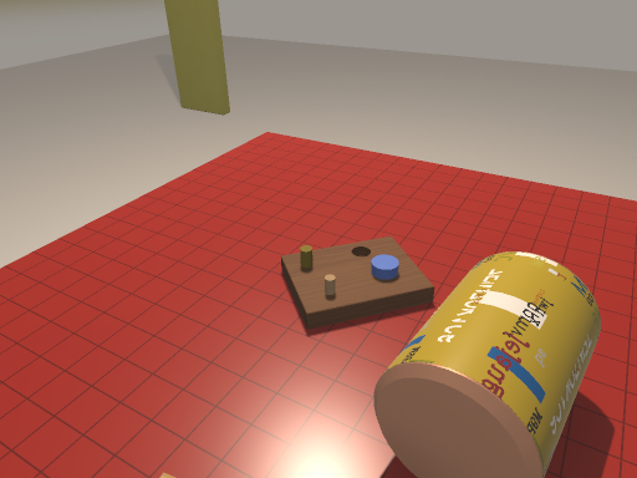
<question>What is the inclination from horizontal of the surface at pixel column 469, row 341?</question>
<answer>7°</answer>
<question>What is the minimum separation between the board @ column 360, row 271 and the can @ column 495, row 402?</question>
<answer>0.037 metres</answer>
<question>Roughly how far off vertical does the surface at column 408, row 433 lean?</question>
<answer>0°</answer>
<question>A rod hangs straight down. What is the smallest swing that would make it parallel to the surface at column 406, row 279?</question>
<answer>90°</answer>
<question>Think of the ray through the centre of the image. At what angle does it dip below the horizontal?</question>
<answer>31°</answer>
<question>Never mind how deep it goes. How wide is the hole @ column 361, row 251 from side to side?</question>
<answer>0.015 metres</answer>
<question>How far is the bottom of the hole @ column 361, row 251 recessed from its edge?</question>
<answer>0.007 metres</answer>
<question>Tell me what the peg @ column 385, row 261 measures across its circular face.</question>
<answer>0.019 metres</answer>
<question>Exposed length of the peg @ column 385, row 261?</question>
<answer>0.008 metres</answer>
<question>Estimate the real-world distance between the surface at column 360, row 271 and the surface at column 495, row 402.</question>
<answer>0.178 metres</answer>
